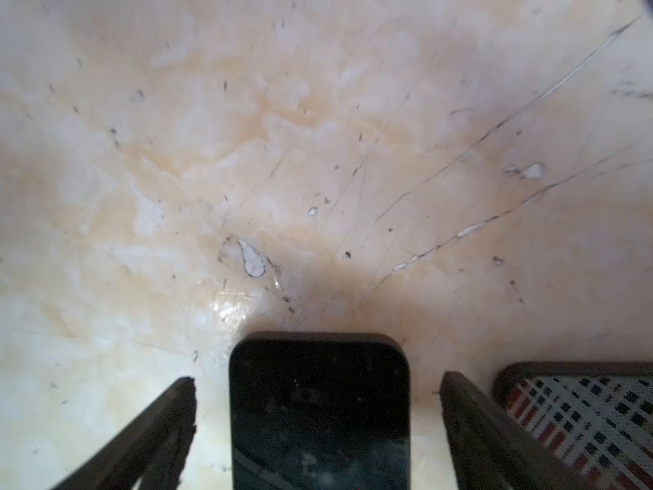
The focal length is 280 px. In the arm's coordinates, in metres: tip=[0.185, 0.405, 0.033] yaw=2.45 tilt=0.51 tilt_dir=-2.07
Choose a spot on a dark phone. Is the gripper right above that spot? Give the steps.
Dark phone: at (318, 389)
Going straight down, the gripper lands at: (319, 380)
Offset right in the image: about -0.001 m
Offset up in the image: about -0.003 m
Image right, in the arm's axes = (cos(yaw), sin(yaw)) = (cos(2.45), sin(2.45)) = (-0.770, 0.638)
Image up, in the arm's axes = (-sin(yaw), cos(yaw)) = (-0.638, -0.770)
Move = offset right * image right + offset up * image up = -0.001 * (-0.770, 0.638) + (-0.003) * (-0.638, -0.770) = (0.003, 0.002) m
New position = tip + move = (0.185, 0.405) + (0.003, 0.002) = (0.188, 0.407) m
Length of the move = sqrt(0.003^2 + 0.002^2) = 0.004 m
Lined up (within 0.02 m)? 0.004 < 0.02, so yes
